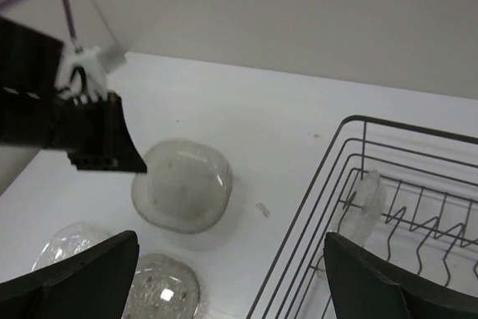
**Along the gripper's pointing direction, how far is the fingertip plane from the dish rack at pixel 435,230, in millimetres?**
roughly 160mm

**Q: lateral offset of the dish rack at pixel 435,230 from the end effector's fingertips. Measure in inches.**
10.2in right

